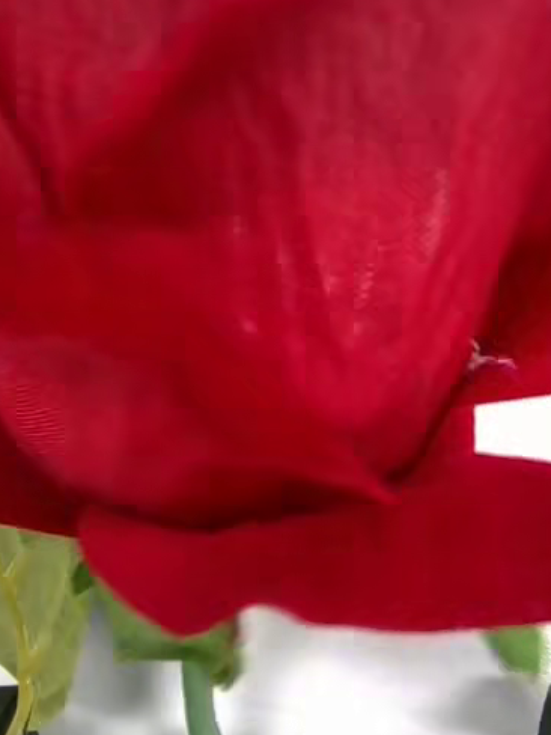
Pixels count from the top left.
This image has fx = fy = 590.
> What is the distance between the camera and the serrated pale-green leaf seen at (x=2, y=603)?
92 mm
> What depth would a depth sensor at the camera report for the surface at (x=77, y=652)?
96 mm
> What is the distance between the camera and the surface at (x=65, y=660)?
93 mm
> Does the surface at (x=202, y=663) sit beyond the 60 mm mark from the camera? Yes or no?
yes
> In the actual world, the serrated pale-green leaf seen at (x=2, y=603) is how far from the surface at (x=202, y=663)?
34 mm
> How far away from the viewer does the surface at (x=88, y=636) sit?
97 mm
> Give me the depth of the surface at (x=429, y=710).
102 mm
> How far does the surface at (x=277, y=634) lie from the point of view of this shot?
102 mm
